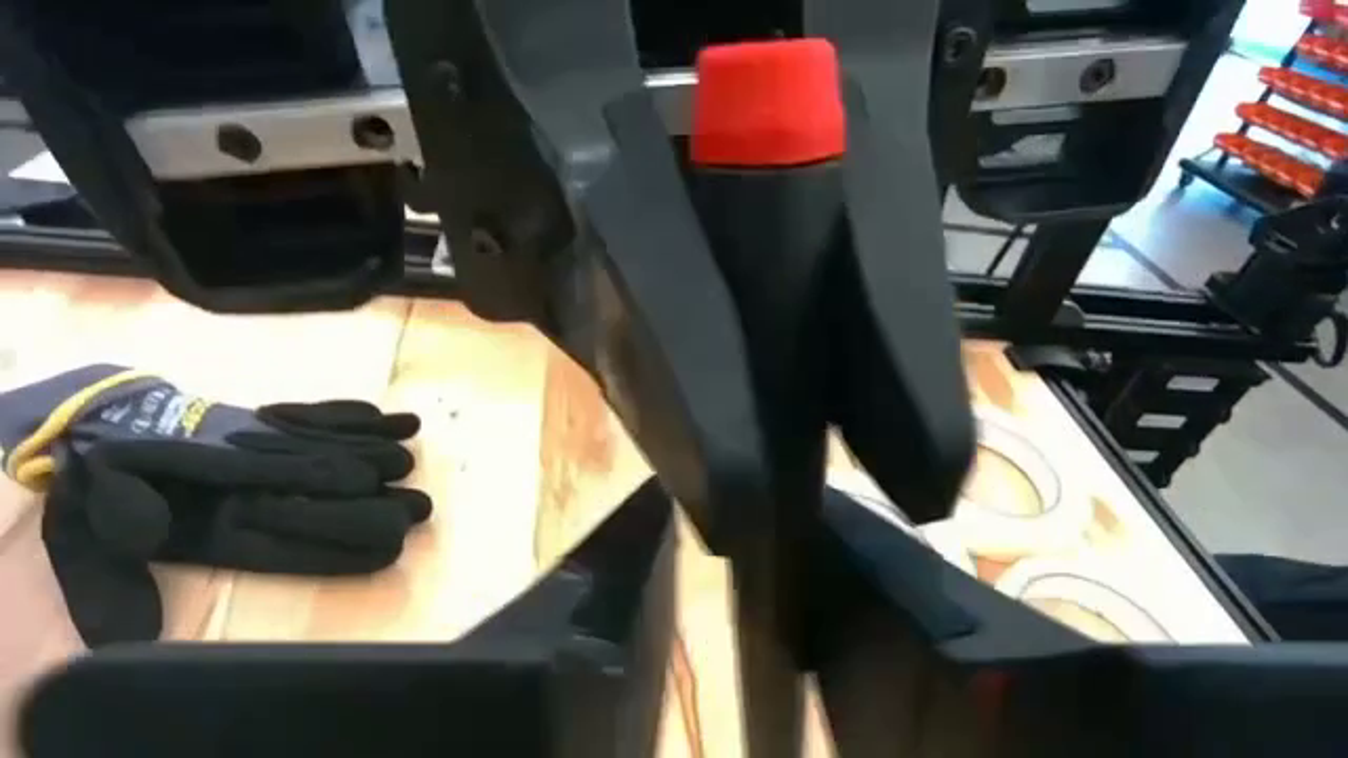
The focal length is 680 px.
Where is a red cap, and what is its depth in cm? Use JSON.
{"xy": [769, 118], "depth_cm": 6.0}
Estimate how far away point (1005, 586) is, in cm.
32.5
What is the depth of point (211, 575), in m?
0.284
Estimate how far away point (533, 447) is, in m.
0.371
